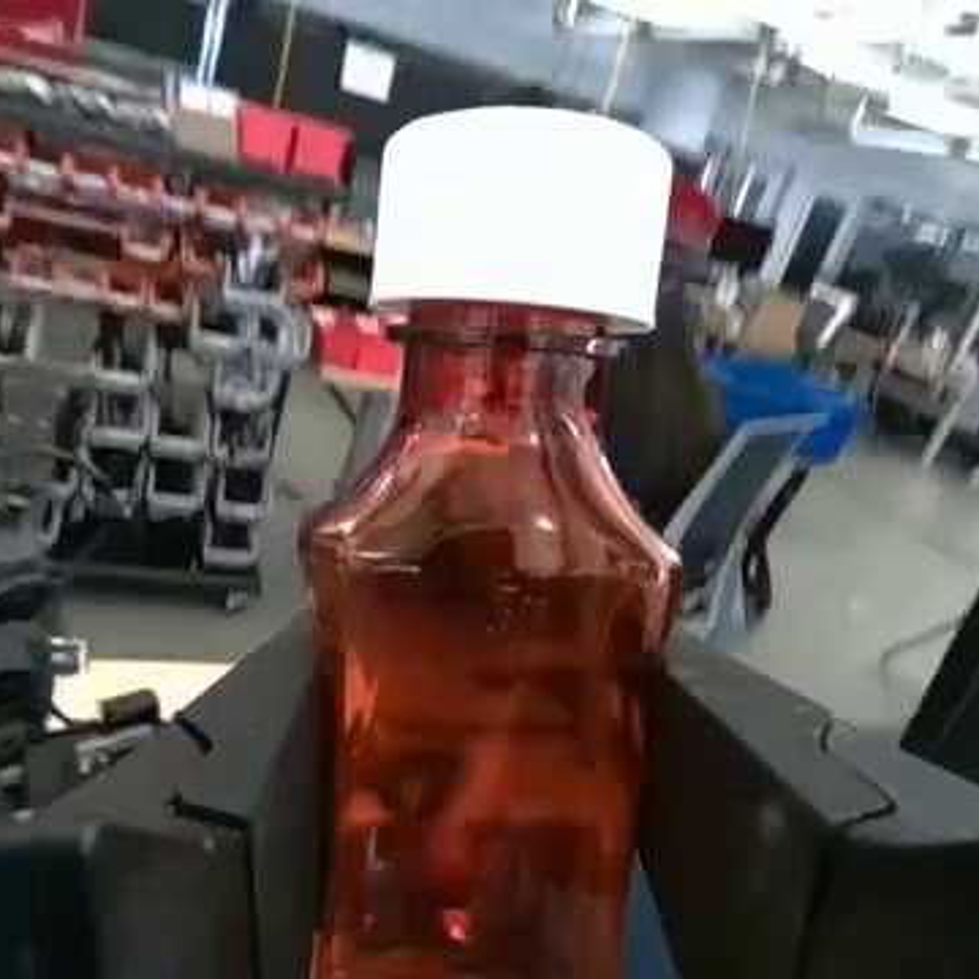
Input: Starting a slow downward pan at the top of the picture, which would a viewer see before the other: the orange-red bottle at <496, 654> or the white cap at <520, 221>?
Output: The white cap.
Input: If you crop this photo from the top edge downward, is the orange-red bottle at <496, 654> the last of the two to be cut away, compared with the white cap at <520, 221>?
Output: Yes.
